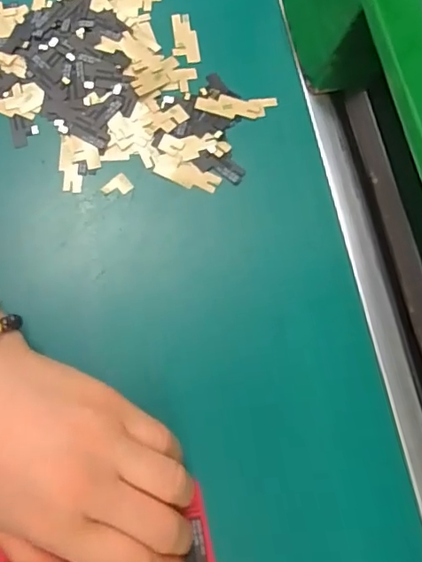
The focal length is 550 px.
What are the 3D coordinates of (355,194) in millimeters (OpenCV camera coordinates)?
(87, -58, 359)

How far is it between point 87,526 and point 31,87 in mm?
258

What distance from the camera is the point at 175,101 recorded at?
1.149 feet

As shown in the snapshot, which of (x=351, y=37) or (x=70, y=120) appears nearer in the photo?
(x=351, y=37)

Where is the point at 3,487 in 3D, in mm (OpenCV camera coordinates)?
(-88, 83, 236)

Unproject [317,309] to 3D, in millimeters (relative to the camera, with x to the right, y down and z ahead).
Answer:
(134, 27, 780)

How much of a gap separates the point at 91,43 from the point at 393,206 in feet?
0.719

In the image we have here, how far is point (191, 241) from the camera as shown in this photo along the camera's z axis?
0.789m

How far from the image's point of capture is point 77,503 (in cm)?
23.7

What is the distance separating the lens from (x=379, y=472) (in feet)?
2.470

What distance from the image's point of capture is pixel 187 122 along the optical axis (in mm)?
346

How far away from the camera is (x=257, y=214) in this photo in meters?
0.752

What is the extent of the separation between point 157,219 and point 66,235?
0.141 m

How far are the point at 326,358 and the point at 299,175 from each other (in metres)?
0.245

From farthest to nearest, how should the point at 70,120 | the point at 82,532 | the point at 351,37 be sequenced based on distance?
1. the point at 70,120
2. the point at 351,37
3. the point at 82,532

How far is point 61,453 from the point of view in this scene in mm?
241

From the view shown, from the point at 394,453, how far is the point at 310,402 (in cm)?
10.6

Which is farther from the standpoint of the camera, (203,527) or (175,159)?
(175,159)

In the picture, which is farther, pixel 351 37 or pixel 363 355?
pixel 363 355

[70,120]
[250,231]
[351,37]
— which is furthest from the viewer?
[250,231]

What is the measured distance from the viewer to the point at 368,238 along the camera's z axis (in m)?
0.355

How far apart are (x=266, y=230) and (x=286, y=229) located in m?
0.027

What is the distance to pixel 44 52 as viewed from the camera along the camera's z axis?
13.52 inches
